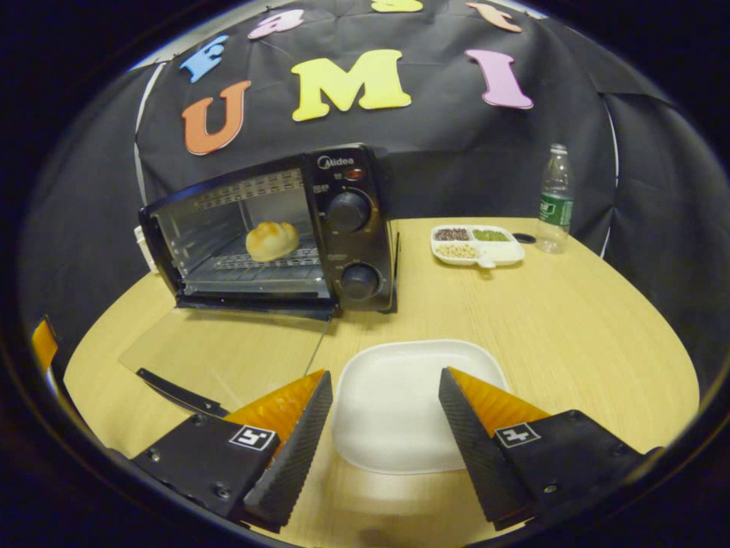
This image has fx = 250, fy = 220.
What distance is the point at 324,195 from the camera at? Measure in cm. Format: JSON
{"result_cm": 19.6}
Pick the farther one: the point at 278,451 or the point at 239,142. Format: JSON
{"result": "point at 239,142"}
What's the distance between the point at 449,113 and the point at 278,451? Measure in cm. Format: JSON
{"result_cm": 80.2}
